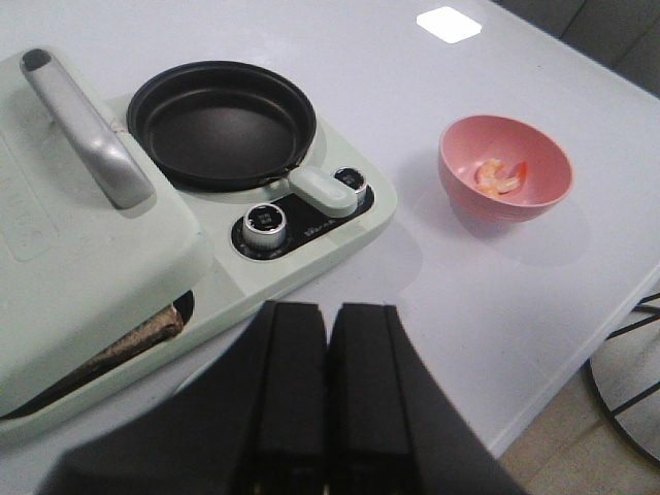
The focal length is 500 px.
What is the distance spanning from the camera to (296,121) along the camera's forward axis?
1.628 ft

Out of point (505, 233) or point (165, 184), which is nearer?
point (165, 184)

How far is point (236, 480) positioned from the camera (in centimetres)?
6.2

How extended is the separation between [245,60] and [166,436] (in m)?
0.647

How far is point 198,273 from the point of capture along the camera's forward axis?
308mm

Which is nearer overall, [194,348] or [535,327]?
[194,348]

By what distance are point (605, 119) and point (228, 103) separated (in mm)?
508

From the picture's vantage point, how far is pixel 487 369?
16.51 inches

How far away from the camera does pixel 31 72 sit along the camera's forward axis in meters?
0.322

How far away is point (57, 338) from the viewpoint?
27.0 cm

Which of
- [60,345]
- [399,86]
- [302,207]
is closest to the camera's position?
[60,345]

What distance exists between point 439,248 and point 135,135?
29.7 centimetres

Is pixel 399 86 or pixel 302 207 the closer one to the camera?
pixel 302 207

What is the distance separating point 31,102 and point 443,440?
38.8cm

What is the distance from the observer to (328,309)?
434 mm

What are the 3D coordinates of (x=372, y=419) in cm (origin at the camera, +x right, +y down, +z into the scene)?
(0.6, 2.9, 7.6)

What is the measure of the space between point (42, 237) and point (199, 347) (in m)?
0.147

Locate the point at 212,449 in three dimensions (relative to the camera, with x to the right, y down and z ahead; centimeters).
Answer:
(-1.5, 2.9, 6.5)

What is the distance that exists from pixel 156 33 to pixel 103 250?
47.4 cm

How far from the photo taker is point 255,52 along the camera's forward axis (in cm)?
67.6

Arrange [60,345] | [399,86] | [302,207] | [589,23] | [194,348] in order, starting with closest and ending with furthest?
1. [60,345]
2. [194,348]
3. [302,207]
4. [399,86]
5. [589,23]

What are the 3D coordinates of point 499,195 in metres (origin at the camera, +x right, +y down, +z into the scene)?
(0.182, -0.031, 0.547)

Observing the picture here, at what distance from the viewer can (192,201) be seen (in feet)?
1.359
